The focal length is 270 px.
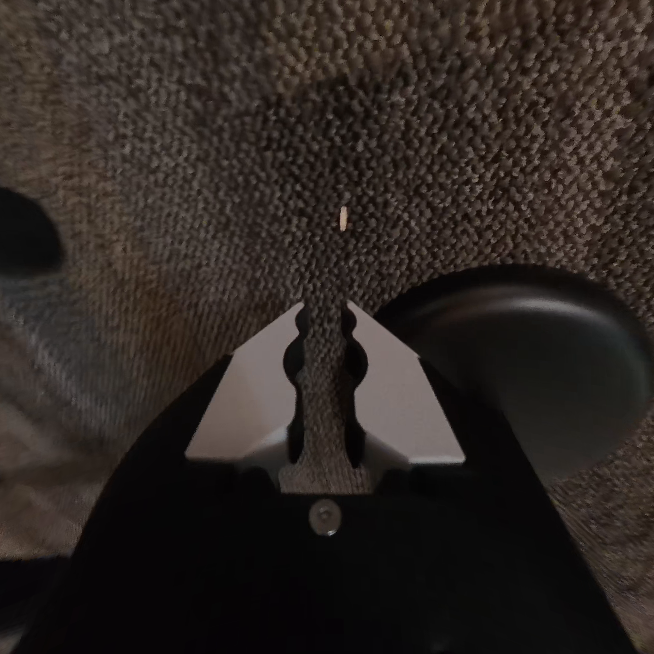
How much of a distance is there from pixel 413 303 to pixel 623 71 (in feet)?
0.52

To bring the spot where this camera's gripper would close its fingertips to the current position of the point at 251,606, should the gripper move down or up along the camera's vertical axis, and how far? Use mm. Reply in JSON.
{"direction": "down", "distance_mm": 55}

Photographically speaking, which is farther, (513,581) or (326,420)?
(326,420)

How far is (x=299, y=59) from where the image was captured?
15.6 centimetres

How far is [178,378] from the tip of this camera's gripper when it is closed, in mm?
226

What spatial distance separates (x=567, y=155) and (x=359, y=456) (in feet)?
0.69

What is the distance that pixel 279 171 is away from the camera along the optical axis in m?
0.18

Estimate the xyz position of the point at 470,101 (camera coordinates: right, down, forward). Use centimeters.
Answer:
(8.2, -12.8, 15.6)

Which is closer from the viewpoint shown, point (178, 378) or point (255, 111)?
point (255, 111)

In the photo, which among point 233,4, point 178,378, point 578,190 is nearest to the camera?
point 233,4

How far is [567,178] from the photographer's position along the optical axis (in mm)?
167

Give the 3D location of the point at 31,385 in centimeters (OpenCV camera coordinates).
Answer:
(-36.2, 7.2, 33.6)

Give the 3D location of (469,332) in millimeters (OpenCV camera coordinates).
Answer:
(103, 4, 197)

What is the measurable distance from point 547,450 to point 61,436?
0.58 metres

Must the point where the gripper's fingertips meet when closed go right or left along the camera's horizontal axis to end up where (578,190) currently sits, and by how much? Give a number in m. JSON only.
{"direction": "right", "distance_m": 0.155}

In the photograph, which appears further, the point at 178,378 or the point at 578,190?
the point at 178,378

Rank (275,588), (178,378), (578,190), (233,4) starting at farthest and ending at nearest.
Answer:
(178,378)
(578,190)
(233,4)
(275,588)

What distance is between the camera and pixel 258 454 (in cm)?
6.5

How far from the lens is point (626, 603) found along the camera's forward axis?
418 mm

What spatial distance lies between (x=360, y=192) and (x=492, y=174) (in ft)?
0.27

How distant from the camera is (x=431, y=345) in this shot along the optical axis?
20.6 cm

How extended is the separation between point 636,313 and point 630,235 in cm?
6.3

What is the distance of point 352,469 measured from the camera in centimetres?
33.0

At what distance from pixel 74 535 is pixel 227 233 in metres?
0.76

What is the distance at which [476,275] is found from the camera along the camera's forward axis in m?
0.20

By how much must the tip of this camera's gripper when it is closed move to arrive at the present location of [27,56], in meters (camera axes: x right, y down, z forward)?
(-0.187, -0.154, 0.018)

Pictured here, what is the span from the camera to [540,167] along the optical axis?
166 millimetres
